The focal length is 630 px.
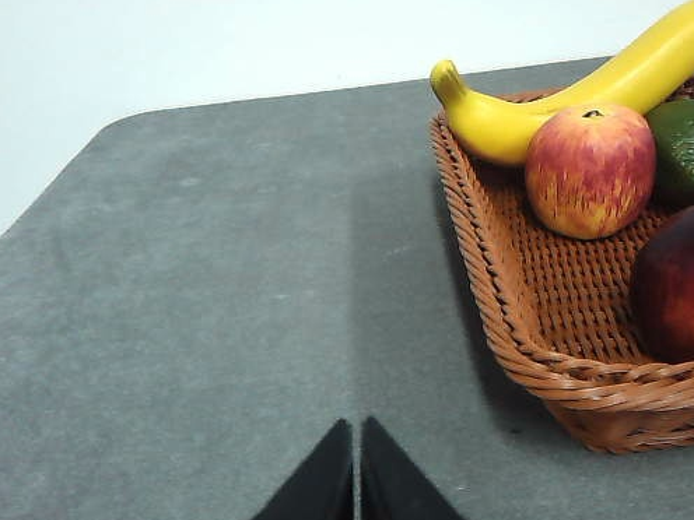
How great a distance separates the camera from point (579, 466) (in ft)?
0.812

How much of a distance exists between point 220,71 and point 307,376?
477 millimetres

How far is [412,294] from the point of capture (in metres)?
0.361

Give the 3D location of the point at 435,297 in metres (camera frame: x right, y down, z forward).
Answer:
(0.050, 0.021, 0.355)

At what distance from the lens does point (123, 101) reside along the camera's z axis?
0.711m

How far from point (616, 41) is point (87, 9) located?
1.815 feet

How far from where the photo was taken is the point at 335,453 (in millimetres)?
104

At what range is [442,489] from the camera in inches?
9.69

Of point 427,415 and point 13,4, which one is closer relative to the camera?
point 427,415

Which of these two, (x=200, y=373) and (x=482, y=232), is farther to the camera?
(x=200, y=373)

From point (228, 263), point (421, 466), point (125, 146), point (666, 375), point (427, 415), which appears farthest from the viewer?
point (125, 146)

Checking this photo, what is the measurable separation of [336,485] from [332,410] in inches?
7.90

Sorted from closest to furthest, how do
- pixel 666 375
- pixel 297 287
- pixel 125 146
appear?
1. pixel 666 375
2. pixel 297 287
3. pixel 125 146

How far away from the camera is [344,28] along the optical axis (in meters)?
0.674

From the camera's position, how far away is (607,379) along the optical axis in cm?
20.3

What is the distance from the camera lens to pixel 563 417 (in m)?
0.250

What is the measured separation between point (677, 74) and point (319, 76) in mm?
397

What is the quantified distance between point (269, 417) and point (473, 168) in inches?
8.23

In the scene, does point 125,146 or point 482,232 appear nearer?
point 482,232

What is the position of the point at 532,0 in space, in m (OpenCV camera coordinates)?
(0.191, -0.267, 0.664)

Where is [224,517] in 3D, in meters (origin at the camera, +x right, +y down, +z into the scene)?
(-0.048, 0.102, 0.248)

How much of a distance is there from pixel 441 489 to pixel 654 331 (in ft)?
0.368

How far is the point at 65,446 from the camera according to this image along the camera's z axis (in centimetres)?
29.2
